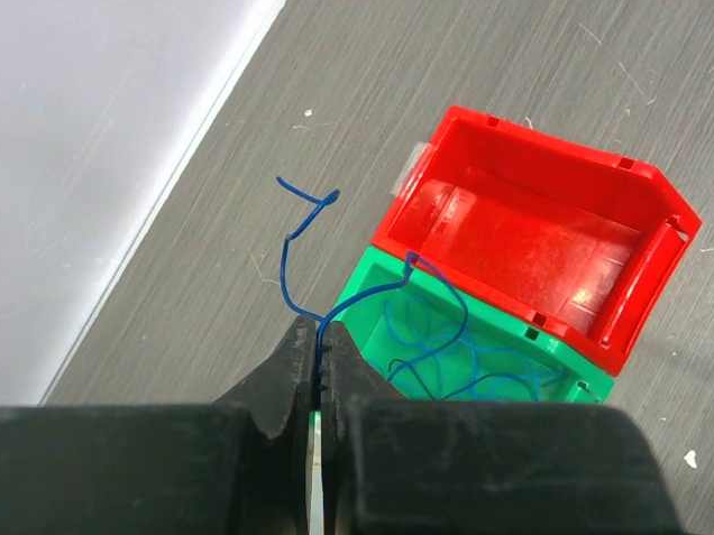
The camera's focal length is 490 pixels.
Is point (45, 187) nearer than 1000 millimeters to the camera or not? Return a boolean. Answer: True
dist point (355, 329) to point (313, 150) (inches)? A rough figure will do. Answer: Straight-line distance, point (355, 329) to point (313, 150): 8 inches.
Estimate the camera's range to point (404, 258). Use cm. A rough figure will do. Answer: In this image, the depth of point (404, 258) is roughly 34 centimeters.
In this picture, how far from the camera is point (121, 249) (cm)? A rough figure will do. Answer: Relative to the camera, point (121, 249) sits at a depth of 52 centimeters.
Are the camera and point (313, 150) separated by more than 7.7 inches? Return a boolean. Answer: True
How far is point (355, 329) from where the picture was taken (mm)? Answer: From the lens, point (355, 329) is about 375 millimeters away.
